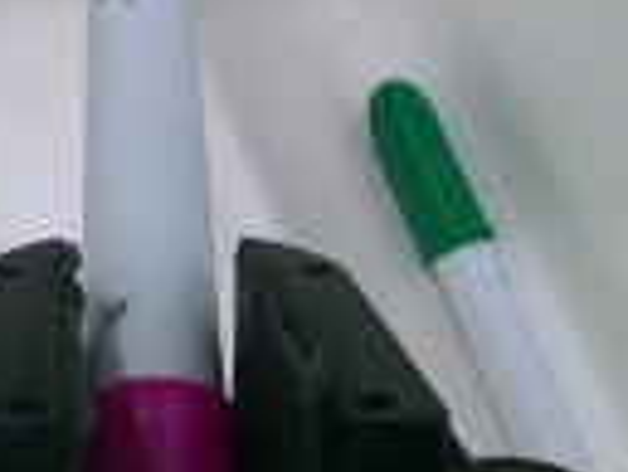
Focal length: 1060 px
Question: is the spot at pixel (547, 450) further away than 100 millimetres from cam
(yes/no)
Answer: Yes

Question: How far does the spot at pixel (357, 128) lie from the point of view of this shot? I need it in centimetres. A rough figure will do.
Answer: 27

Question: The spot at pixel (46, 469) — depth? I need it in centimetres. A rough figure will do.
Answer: 7

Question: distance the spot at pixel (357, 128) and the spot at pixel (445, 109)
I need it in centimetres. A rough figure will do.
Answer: 2

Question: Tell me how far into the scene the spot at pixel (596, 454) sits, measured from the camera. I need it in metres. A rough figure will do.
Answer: 0.25

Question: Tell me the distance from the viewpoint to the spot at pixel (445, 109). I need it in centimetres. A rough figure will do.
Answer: 27

